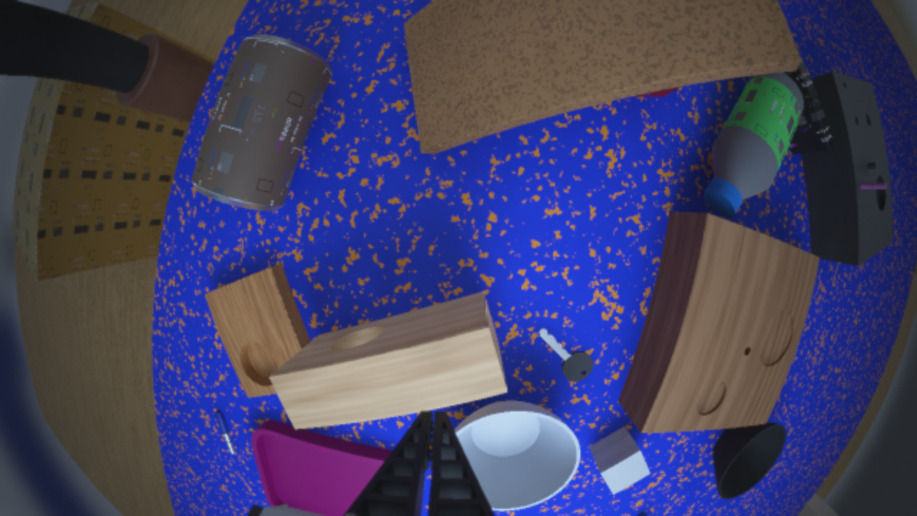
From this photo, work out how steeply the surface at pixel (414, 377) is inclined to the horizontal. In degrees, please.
0
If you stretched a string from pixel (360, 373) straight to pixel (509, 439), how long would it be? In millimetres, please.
157
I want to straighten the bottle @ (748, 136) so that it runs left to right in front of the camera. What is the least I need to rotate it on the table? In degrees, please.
50
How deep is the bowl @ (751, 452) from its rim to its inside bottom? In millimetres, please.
47
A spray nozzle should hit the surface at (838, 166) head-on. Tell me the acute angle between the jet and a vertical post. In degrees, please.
90
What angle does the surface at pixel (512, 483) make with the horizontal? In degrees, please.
65
